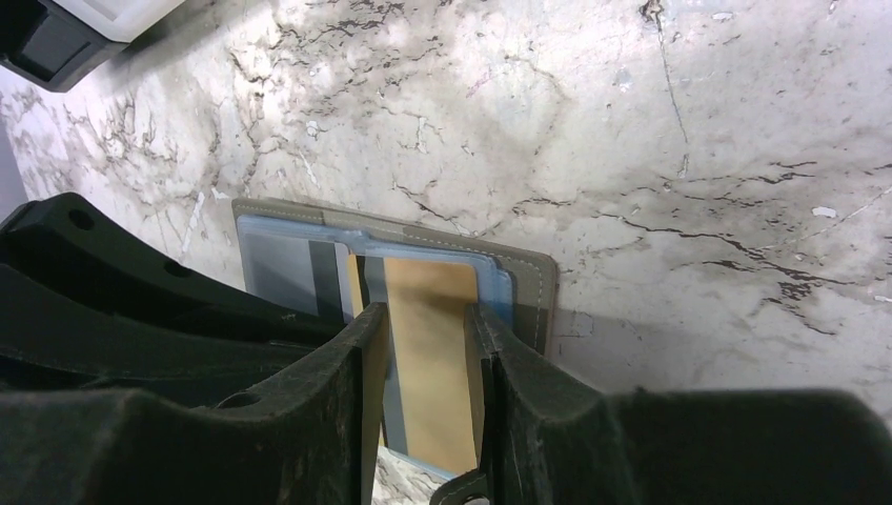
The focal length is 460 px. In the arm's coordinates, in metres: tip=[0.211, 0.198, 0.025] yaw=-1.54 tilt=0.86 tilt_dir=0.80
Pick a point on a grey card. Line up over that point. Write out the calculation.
Grey card: pixel (274, 268)
Spot straight below the gripper: (451, 300)
Gap right in the picture ≈ -0.105 m
Gap up in the picture ≈ -0.009 m (measured in the arm's xy plane; from this camera angle, the point appears above the landing spot)
Picture right, in the arm's axes = (cos(yaw), sin(yaw)) = (cos(-1.54), sin(-1.54)) = (0.031, -1.000)
Picture up, in the arm's axes = (-sin(yaw), cos(yaw)) = (1.000, 0.031)
Move = gap right × picture right + gap up × picture up = -0.105 × (0.031, -1.000) + (-0.009) × (1.000, 0.031) = (-0.012, 0.105) m
New position = tip + move = (0.211, 0.198) + (-0.012, 0.105) = (0.199, 0.303) m
Distance to move = √((-0.012)² + 0.105²) = 0.106 m
Already lined up (within 0.02 m)? 0.106 ≥ 0.02, so no
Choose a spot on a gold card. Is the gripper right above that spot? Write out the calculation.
Gold card: pixel (425, 316)
Spot straight below the gripper: (451, 300)
Gap right in the picture ≈ -0.011 m
Gap up in the picture ≈ -0.009 m
Picture right, in the arm's axes = (cos(yaw), sin(yaw)) = (cos(-1.54), sin(-1.54)) = (0.031, -1.000)
Picture up, in the arm's axes = (-sin(yaw), cos(yaw)) = (1.000, 0.031)
Move = gap right × picture right + gap up × picture up = -0.011 × (0.031, -1.000) + (-0.009) × (1.000, 0.031) = (-0.009, 0.011) m
New position = tip + move = (0.211, 0.198) + (-0.009, 0.011) = (0.202, 0.209) m
Distance to move = √((-0.009)² + 0.011²) = 0.014 m
Lined up (within 0.02 m)? 0.014 < 0.02, so yes
